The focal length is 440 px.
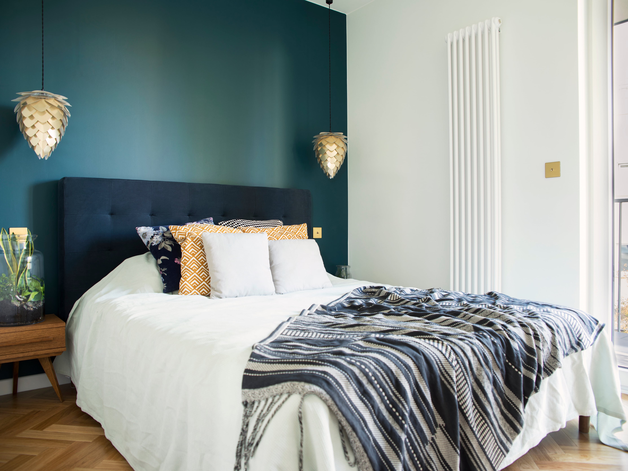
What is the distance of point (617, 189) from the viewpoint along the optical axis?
265cm

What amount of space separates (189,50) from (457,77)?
6.31ft

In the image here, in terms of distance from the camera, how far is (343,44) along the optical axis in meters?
4.09

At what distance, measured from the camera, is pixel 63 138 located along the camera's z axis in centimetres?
265

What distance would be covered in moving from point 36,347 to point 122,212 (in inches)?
35.7

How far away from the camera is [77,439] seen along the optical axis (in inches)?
76.4

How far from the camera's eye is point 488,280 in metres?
2.91

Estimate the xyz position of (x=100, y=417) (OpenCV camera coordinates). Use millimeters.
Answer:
(-948, 810, 1944)

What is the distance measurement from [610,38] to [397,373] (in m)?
2.66

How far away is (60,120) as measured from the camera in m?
2.40

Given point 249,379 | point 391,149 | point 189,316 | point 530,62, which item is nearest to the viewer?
point 249,379

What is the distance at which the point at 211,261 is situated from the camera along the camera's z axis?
2336mm

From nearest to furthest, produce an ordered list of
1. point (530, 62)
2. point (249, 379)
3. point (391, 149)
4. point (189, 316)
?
point (249, 379) → point (189, 316) → point (530, 62) → point (391, 149)

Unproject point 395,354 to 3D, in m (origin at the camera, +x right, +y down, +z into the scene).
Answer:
(0.23, 0.33, 1.22)

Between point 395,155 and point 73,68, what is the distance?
2.40 metres

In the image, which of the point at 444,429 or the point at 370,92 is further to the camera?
the point at 370,92

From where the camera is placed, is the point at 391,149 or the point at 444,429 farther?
the point at 391,149

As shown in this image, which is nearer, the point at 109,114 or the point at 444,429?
the point at 444,429

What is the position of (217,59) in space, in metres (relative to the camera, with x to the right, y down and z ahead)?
(-0.73, -1.33, 3.29)

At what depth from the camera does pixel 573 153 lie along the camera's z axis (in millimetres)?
2606

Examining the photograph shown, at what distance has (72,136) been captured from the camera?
105 inches

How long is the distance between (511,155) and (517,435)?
1979 mm

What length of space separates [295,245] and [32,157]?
1627 mm
